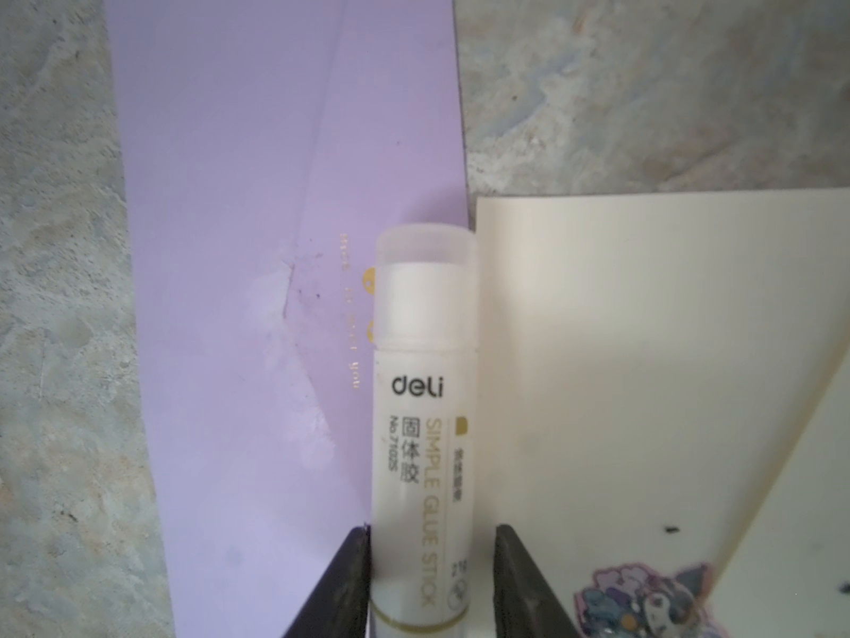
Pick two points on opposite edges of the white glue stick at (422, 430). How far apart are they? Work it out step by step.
Physical span: about 2.3 cm
Edge pixels: (373, 430), (472, 431)
Span in the image = sqrt((472 - 373)^2 + (431 - 430)^2) = 99 px
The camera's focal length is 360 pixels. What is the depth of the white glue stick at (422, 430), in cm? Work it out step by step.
Distance = focal length * physical span / span in the image = 360 * 2.3 / 99 = 8.4 cm
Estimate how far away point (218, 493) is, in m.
0.120
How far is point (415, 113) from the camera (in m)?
0.101
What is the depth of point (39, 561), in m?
0.146
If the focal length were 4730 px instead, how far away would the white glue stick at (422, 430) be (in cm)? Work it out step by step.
Distance = focal length * physical span / span in the image = 4730 * 2.3 / 99 = 109.9 cm
